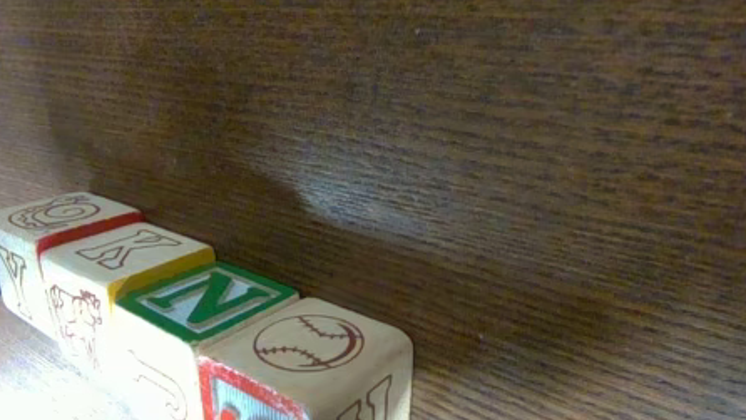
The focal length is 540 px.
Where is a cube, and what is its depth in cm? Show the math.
Pixel: (32, 226)
Endpoints: (4, 299), (82, 192)
Size in the image = sqrt((82 - 4)^2 + (299 - 192)^2) = 132 px
Real size ≈ 3.7 cm
Depth = focal length * real size / size in the image = 540 * 3.7 / 132 = 15.1 cm
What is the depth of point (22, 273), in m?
0.139
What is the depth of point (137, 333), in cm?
11.2
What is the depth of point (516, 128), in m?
0.083
